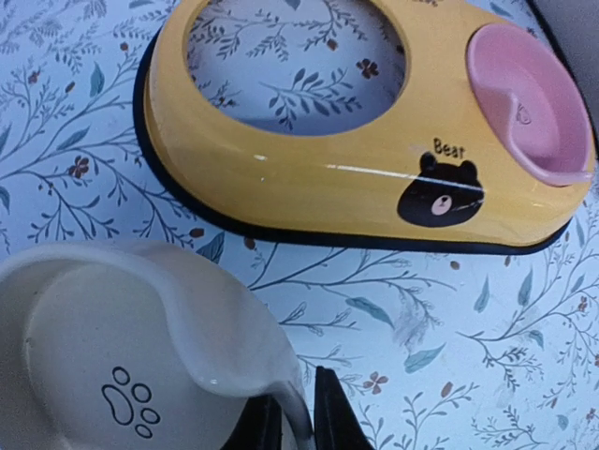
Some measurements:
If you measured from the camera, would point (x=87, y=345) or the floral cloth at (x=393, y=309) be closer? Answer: Point (x=87, y=345).
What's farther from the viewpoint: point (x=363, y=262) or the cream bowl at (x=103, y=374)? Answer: Point (x=363, y=262).
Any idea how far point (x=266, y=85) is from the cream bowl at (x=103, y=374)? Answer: 18.3 cm.
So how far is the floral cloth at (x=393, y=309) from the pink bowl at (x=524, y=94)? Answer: 19.9 cm.
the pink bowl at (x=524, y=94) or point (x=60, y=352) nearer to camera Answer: Point (x=60, y=352).
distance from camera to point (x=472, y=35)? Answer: 17.2 cm.
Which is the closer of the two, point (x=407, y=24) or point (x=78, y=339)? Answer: Point (x=78, y=339).
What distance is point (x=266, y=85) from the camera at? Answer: 19.5 cm.
